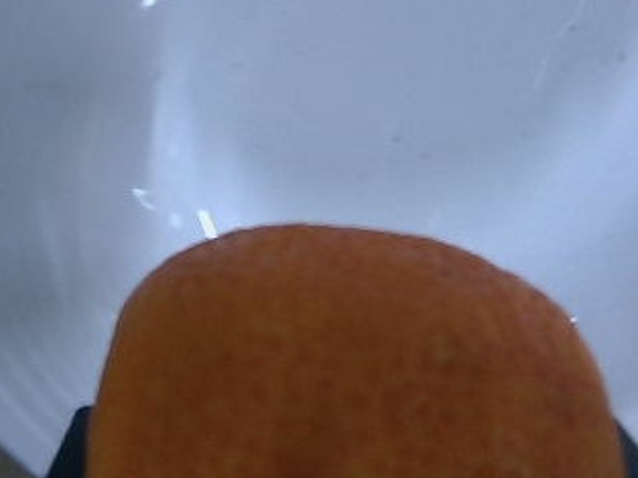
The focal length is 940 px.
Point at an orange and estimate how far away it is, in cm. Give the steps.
Pixel: (342, 409)
Endpoints: (94, 408), (608, 408)
Size in the image = 608 - 94 = 514 px
Actual size ≈ 6.5 cm
Distance from the camera = focal length * actual size / size in the image = 940 * 6.5 / 514 = 11.9 cm
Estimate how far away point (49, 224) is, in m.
0.15
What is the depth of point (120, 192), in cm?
15.9
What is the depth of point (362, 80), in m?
0.17
